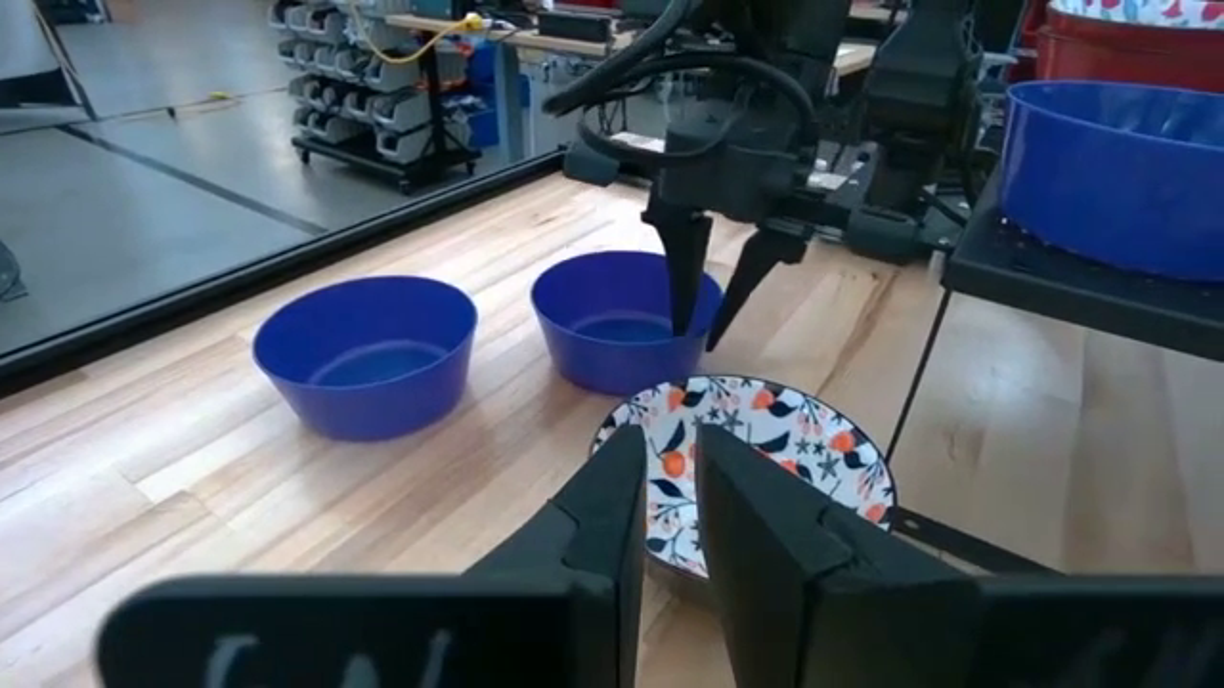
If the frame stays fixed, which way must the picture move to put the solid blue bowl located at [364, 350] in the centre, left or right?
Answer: Right
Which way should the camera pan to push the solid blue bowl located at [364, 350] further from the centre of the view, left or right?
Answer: Right
